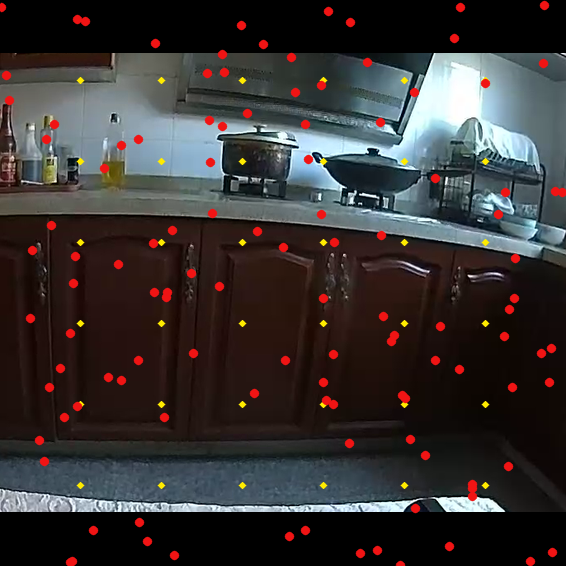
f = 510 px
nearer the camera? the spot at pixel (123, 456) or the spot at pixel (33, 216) The spot at pixel (33, 216) is nearer the lens.
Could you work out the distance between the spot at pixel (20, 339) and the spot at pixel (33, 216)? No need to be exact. Approximately 1 foot.
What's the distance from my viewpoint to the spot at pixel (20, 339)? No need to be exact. Approximately 4 feet.
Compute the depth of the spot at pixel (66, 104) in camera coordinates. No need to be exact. Roughly 5 feet from the viewpoint.
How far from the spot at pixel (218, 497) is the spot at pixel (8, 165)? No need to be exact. About 4 feet.
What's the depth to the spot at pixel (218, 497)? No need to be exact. About 4 feet from the camera.
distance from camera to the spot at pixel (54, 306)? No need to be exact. About 4 feet.
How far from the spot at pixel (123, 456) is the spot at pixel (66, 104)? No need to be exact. roughly 4 feet
